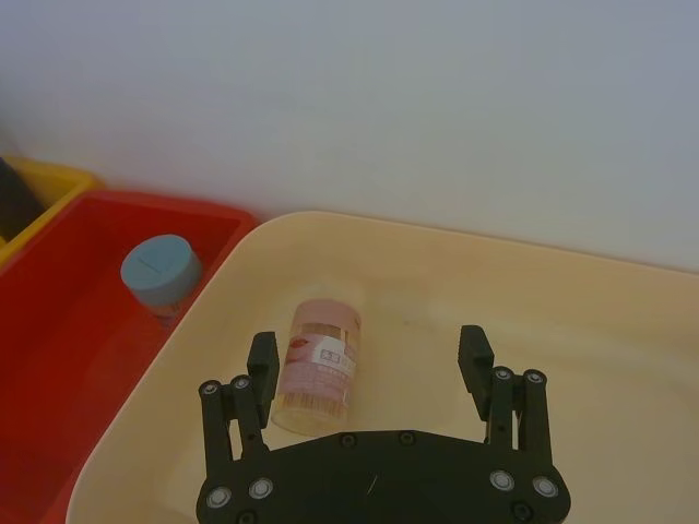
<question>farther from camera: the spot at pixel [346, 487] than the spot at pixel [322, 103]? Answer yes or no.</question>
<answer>no</answer>
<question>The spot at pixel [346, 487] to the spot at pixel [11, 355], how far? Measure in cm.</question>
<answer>That's roughly 35.8 cm.</answer>
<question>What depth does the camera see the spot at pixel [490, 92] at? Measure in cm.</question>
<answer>I'd say 21.7 cm.</answer>
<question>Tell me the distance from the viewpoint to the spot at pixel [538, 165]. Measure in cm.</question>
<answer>Somewhere near 23.8 cm.</answer>
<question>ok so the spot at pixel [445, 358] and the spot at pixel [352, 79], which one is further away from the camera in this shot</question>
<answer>The spot at pixel [445, 358], by depth.</answer>
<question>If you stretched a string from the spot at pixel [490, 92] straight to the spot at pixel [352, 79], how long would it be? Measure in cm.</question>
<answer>It's about 7.7 cm.</answer>
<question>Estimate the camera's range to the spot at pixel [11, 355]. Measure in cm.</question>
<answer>33.7 cm, roughly.</answer>
